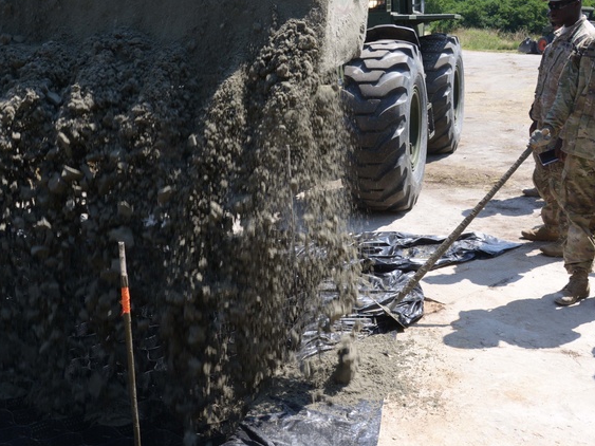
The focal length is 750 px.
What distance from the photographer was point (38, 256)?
296cm

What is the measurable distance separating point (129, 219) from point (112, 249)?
0.46 ft

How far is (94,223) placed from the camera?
2921 mm

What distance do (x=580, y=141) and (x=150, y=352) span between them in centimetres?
254

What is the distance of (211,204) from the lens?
2845mm

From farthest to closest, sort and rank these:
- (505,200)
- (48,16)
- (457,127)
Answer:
(457,127) → (505,200) → (48,16)

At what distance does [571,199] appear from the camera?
4.33 m

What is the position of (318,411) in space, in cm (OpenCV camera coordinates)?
(8, 76, 307)

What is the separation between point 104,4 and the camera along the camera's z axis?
3506 mm

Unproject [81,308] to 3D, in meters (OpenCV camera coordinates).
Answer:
(-0.89, 0.35, 3.02)

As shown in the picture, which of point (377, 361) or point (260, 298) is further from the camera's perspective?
point (377, 361)

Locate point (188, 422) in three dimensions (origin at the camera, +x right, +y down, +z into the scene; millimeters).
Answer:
(-435, 790, 2980)

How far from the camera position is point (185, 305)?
9.29 feet

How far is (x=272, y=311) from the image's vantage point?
3.06 m

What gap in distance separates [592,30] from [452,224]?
1.61 metres

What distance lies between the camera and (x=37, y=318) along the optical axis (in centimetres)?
303

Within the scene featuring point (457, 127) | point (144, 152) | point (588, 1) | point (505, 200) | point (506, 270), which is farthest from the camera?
point (588, 1)

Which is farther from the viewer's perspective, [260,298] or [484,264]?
[484,264]

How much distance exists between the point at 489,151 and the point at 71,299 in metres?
6.08

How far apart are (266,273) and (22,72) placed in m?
1.45

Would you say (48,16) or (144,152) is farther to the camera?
(48,16)

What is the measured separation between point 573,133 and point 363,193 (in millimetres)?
1672

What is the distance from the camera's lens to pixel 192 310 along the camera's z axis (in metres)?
2.83
